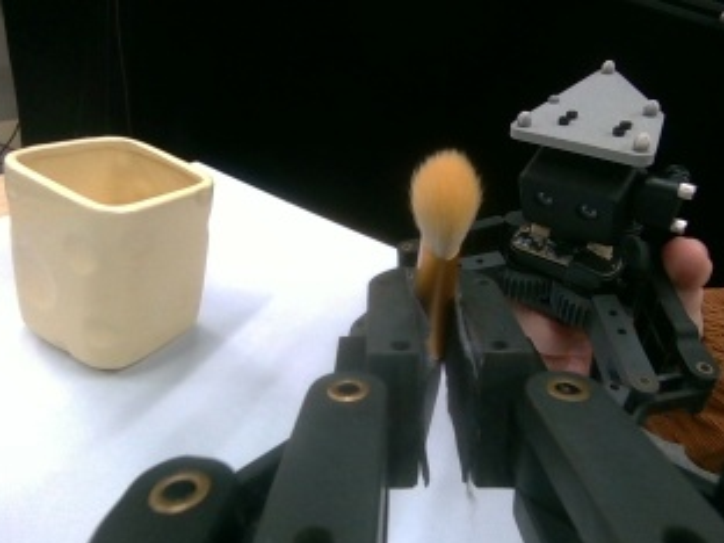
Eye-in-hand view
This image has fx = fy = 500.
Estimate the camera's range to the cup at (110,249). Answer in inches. roughly 9.7 inches
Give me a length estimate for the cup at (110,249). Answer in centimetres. roughly 13.9 centimetres
